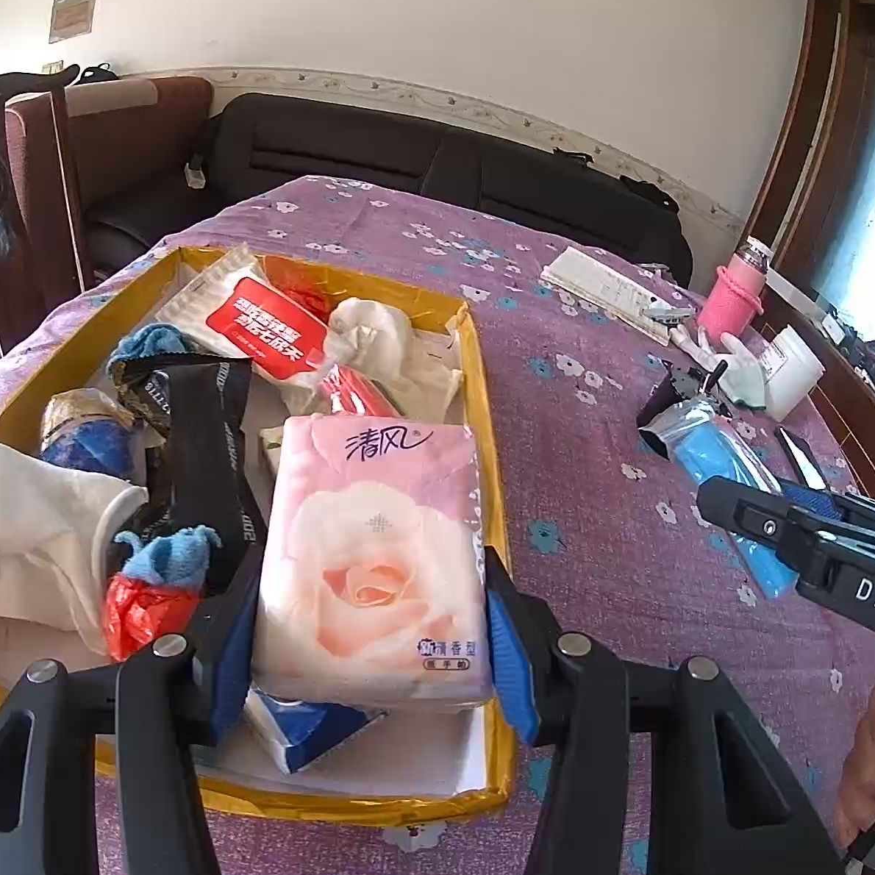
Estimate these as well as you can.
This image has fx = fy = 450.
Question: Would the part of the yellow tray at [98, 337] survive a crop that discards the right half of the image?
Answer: yes

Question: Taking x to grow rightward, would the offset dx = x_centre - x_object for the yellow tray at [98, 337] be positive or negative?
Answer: positive

